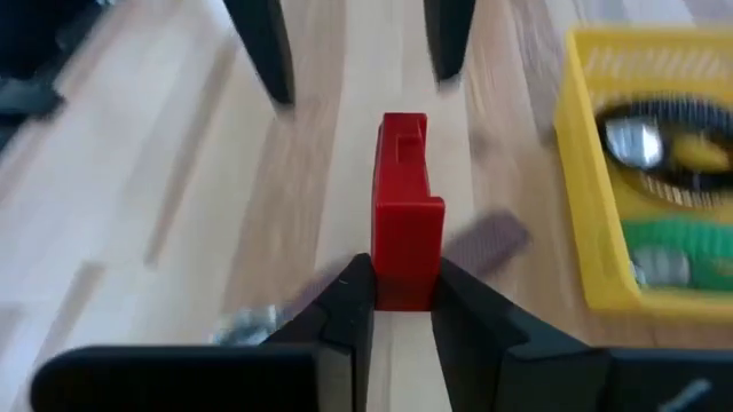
1. Depth of the yellow basket at (687, 69) from the viewer? Use cm. Return JSON.
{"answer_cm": 20.2}
2. Checking: how far is the spot at (267, 187) from my camera right now? Use cm. Return JSON.
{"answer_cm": 23.0}
3. Ranking the spot at (691, 201) and the spot at (109, 166) by distance from the camera, which comes out farther? Return JSON.
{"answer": "spot at (109, 166)"}
